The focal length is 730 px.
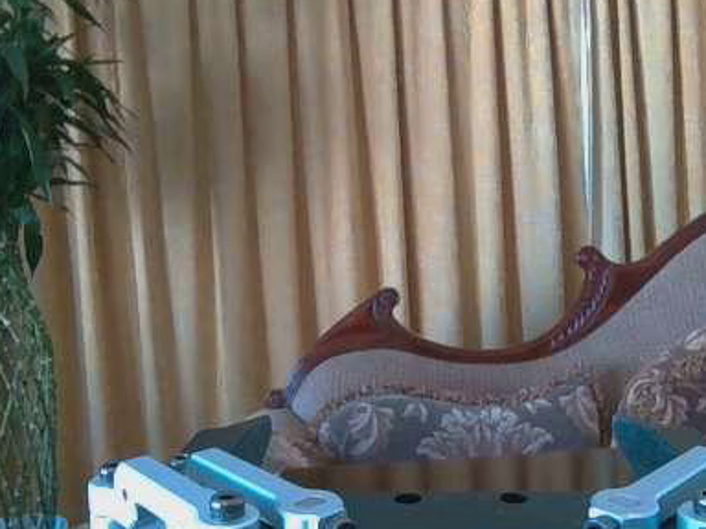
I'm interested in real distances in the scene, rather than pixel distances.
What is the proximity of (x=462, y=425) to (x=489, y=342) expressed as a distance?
820mm

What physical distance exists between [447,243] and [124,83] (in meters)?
1.232

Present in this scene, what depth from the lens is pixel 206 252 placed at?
255.9 cm

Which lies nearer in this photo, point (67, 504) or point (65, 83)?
point (65, 83)

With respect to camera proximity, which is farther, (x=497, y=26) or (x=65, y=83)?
(x=497, y=26)

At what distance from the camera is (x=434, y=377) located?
74.23 inches

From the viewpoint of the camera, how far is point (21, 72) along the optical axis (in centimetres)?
166.3

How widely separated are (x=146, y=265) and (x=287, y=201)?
0.533m

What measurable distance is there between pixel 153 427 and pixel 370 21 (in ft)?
5.205

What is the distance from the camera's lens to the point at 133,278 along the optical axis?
255.5cm

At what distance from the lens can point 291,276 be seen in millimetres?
2549

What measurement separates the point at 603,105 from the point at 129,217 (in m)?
1.673

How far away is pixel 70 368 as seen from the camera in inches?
101.50

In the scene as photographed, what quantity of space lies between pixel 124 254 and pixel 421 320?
1.052 meters

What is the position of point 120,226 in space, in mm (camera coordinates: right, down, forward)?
(-796, -130, 2556)

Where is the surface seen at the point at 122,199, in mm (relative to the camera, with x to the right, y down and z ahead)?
(-788, -225, 2551)

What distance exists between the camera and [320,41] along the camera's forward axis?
2487mm

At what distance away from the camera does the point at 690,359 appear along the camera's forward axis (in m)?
1.681

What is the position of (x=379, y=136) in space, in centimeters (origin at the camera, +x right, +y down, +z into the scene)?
(9.4, -43.8, 248.3)

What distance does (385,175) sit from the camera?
2.487 metres

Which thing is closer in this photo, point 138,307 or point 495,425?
point 495,425
